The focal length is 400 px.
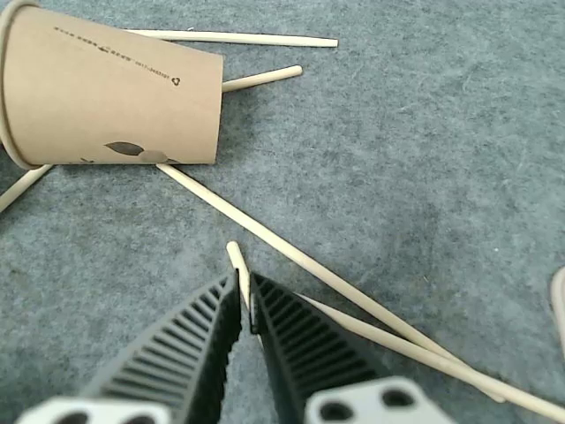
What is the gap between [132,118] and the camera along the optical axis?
0.460ft

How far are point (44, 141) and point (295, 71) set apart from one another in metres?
0.108

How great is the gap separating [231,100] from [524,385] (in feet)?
0.540

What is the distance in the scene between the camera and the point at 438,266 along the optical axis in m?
0.162

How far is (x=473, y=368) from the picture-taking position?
0.492 ft

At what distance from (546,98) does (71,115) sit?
207 mm

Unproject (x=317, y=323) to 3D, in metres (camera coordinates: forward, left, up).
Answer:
(0.100, -0.011, -0.029)

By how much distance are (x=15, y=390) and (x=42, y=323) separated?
0.077 ft

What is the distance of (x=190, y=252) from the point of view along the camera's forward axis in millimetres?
158

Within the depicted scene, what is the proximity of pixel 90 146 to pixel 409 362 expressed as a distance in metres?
0.141

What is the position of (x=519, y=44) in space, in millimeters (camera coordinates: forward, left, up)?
(200, -123, 81)

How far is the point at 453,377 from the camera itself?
15.0cm

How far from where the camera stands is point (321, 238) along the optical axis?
0.163m

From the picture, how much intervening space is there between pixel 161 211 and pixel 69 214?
0.117 feet

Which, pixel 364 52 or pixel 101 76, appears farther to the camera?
pixel 364 52

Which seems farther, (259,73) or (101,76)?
(259,73)

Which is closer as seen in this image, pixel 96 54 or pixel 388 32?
pixel 96 54

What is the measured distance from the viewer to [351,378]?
8.2 centimetres

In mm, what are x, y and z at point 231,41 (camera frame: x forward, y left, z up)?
(192, 20, 80)

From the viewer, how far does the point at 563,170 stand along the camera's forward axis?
18.0cm

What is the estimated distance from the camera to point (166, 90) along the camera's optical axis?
140mm
